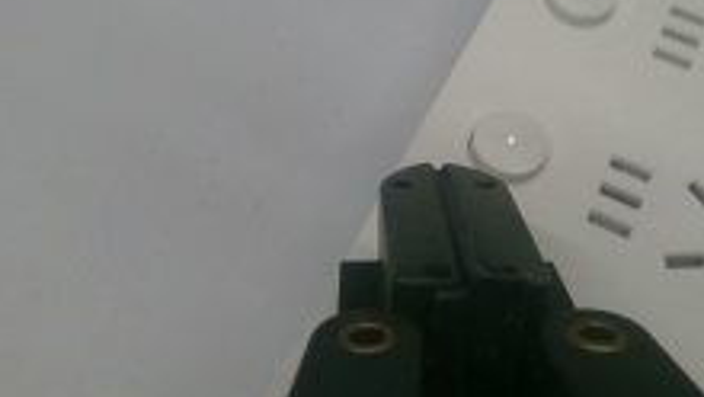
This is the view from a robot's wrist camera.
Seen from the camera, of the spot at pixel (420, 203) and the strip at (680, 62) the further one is the strip at (680, 62).
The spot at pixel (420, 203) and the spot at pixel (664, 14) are 10 centimeters apart.
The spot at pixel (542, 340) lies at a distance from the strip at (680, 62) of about 10 centimeters.
